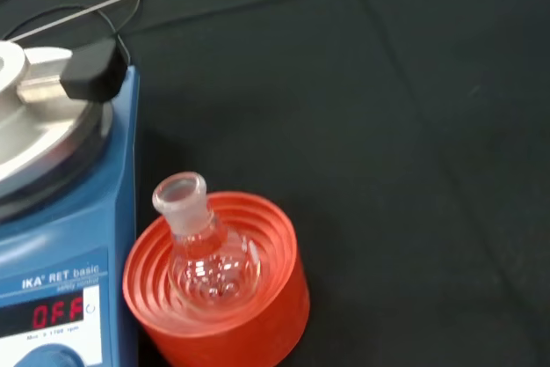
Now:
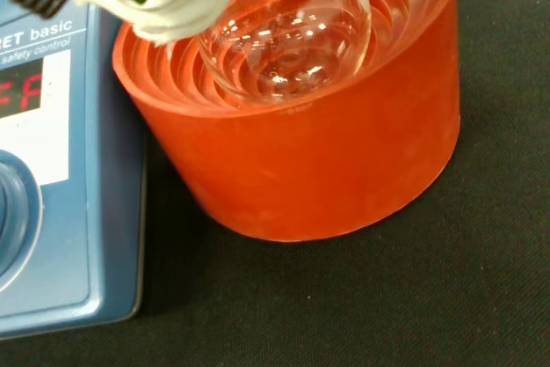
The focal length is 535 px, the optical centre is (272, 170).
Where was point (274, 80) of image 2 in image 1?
[210, 291]
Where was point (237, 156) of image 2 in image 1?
[191, 350]
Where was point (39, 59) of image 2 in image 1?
[81, 289]
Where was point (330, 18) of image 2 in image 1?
[238, 265]
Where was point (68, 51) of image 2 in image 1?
[98, 285]
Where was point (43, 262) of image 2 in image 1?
out of view
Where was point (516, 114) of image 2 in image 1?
[336, 305]
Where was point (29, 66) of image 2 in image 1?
[74, 293]
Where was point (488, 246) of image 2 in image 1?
out of view
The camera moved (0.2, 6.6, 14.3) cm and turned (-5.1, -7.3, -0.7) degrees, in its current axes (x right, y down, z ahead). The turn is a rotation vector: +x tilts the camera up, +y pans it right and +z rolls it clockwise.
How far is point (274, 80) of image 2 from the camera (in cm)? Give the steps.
In image 1: (210, 291)
Lens distortion: small
Without the rotation = (210, 291) rotated by (5.1, 7.3, 0.7) degrees = (278, 241)
Shift in y = 241 − 80 = 161 px
Pixels from centre = 241 − 170 = 71 px
Depth = (focal length × move down − pixels from centre × move ahead) / shift = (535 × 6.6 − 71 × 14.3) / 161 = (3531 − 1015.3) / 161 = 2515.7 / 161 = 15.6 cm
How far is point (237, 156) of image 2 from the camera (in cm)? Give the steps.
In image 1: (191, 350)
Lens distortion: small
Without the rotation = (191, 350) rotated by (5.1, 7.3, 0.7) degrees = (259, 296)
Shift in y = 296 − 156 = 140 px
Pixels from centre = 296 − 170 = 126 px
Depth = (focal length × move down − pixels from centre × move ahead) / shift = (535 × 6.6 − 126 × 14.3) / 140 = (3531 − 1801.8) / 140 = 1729.2 / 140 = 12.4 cm
